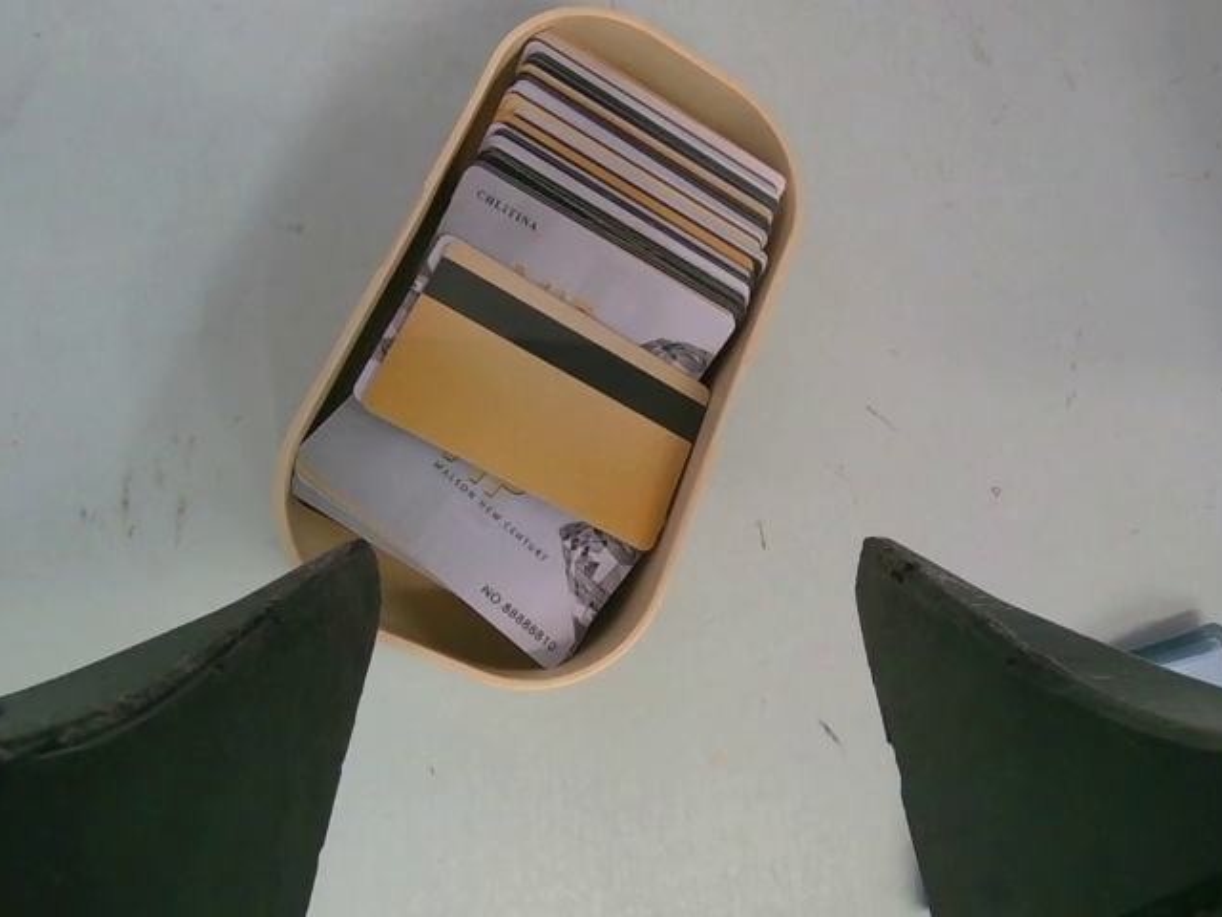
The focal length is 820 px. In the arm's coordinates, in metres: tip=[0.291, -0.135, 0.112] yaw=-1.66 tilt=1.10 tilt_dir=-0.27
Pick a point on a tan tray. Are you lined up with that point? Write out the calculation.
Tan tray: at (426, 619)
Going straight down, the gripper lands at: (525, 576)
Gap right in the image ≈ -0.024 m
Gap up in the image ≈ -0.011 m
Image right, in the arm's axes = (cos(yaw), sin(yaw)) = (cos(-1.66), sin(-1.66)) = (-0.089, -0.996)
Image up, in the arm's axes = (-sin(yaw), cos(yaw)) = (0.996, -0.089)
Move = gap right × image right + gap up × image up = -0.024 × (-0.089, -0.996) + (-0.011) × (0.996, -0.089) = (-0.009, 0.025) m
Target = tip + move = (0.291, -0.135) + (-0.009, 0.025) = (0.282, -0.110) m
Length of the move = √((-0.009)² + 0.025²) = 0.027 m
Lined up (within 0.02 m)? 0.027 ≥ 0.02, so no
